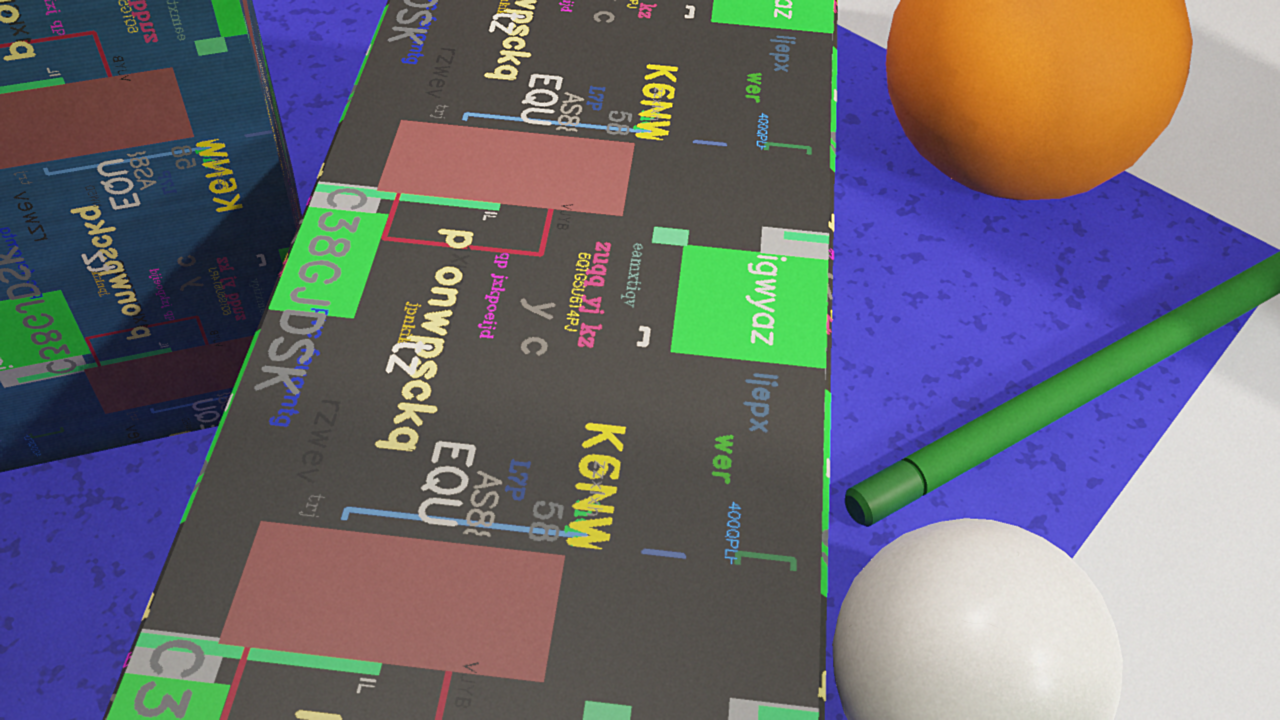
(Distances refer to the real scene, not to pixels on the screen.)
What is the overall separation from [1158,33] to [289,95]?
195 millimetres

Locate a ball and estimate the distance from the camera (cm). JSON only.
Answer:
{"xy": [975, 631], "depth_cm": 17.6}

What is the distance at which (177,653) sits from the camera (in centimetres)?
13.2

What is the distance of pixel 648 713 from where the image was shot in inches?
5.09

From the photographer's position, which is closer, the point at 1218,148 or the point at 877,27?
the point at 1218,148

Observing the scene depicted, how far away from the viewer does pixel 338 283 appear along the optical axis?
0.165 metres

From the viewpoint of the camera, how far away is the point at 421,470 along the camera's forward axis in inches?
5.79

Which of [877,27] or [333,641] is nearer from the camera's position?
[333,641]

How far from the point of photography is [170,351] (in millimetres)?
224

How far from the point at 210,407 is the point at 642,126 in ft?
0.345

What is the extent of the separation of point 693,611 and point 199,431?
0.140 meters

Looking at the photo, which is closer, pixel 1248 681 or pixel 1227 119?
pixel 1248 681

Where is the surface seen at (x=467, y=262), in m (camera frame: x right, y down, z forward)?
(-0.023, -0.013, 0.168)

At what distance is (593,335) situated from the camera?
0.528ft

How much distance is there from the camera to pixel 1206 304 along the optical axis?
262 mm

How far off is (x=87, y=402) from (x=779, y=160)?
132 millimetres

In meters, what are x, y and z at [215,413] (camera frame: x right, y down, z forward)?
(-0.080, 0.010, 0.240)

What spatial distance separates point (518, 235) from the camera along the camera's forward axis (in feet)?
0.563
